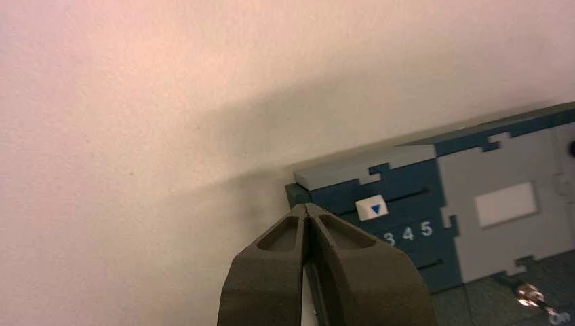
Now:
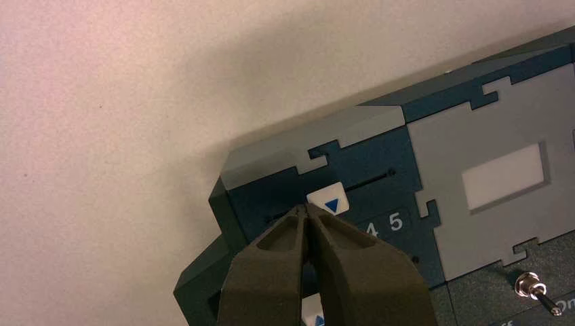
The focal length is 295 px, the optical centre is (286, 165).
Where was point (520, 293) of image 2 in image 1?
[521, 301]
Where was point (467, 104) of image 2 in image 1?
[479, 148]
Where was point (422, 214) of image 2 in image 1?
[446, 225]
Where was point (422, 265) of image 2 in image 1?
[444, 267]
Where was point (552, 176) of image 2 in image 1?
[542, 208]
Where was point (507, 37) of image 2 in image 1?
[506, 107]
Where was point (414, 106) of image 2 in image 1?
[443, 145]
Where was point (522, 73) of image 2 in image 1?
[517, 131]
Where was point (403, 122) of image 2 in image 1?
[434, 155]
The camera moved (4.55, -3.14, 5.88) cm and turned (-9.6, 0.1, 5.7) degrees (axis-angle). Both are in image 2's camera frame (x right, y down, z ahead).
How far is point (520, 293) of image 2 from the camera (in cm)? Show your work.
Same point in image 1: (521, 301)
Lens distortion: small
With the camera's turn undone = (521, 301) rotated by (9.6, -0.1, -5.7) degrees = (517, 223)
Disparity in y = 223 - 293 = -70 px
Pixels from centre = 223 - 165 = 58 px
Depth = (focal length · move down - pixels from centre · move ahead) / disparity = (295 · (-3.14) - 58 · 5.88) / (-70) = (-926.3 - 341.04) / (-70) = -1267.34 / (-70) = 18.1 cm
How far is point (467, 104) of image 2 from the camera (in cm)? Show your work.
Same point in image 1: (479, 148)
Lens distortion: small
With the camera's turn undone = (479, 148) rotated by (9.6, -0.1, -5.7) degrees = (479, 78)
Disparity in y = 78 - 104 = -26 px
Pixels from centre = 78 - 165 = -87 px
Depth = (focal length · move down - pixels from centre · move ahead) / disparity = (295 · (-3.14) - (-87) · 5.88) / (-26) = (-926.3 - (-511.56)) / (-26) = -414.74 / (-26) = 16.0 cm
